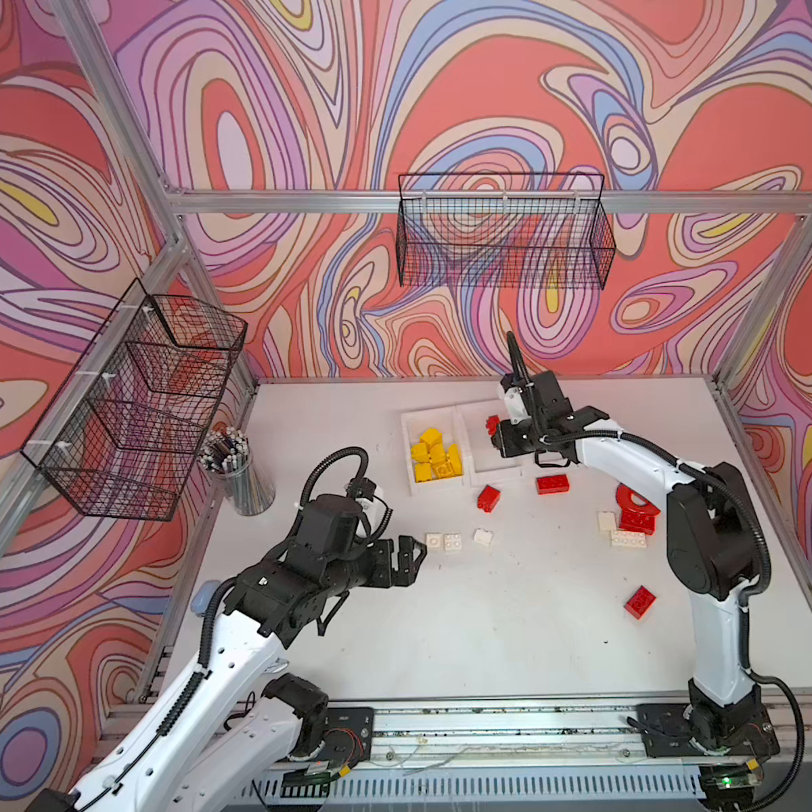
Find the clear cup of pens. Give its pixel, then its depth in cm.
(226, 454), 88.5 cm
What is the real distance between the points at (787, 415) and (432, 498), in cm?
76.3
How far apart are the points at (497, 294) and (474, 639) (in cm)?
71.8
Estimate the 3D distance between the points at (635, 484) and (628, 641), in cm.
36.6
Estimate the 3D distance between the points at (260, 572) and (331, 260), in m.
0.728
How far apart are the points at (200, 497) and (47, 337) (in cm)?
47.1
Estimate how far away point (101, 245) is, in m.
0.781
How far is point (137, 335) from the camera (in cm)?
80.4
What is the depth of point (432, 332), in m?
1.194
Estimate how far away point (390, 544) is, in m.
0.664
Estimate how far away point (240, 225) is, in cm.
97.7
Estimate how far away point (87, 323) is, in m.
0.743
